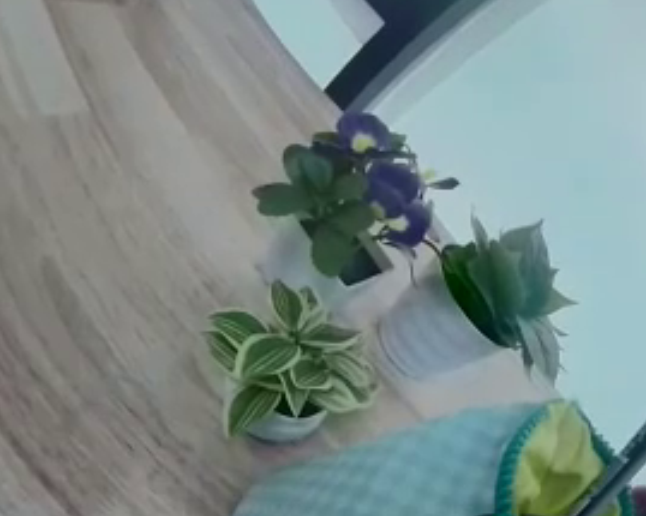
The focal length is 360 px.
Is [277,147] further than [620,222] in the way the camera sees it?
No

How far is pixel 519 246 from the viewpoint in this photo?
27.9cm

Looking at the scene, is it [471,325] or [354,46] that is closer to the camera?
[471,325]

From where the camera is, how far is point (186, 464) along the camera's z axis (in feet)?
0.62

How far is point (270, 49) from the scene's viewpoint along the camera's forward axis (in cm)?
58.2

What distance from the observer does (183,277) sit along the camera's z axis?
0.27 m

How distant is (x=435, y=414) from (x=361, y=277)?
0.509 feet

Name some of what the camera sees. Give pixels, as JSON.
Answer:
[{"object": "pencil pouch", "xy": [361, 498]}]

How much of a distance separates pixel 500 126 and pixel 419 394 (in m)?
0.74

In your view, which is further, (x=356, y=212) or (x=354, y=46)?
(x=354, y=46)

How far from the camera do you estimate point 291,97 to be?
527mm

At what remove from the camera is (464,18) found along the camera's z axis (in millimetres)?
765

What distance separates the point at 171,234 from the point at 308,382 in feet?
0.55

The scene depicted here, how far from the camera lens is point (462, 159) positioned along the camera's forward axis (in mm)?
870

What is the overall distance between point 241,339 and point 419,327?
158 mm

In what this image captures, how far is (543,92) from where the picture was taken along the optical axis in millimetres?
721

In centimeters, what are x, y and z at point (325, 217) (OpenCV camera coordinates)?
(0.1, -2.5, 23.7)

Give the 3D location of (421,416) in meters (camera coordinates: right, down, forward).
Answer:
(0.079, 0.139, 0.295)
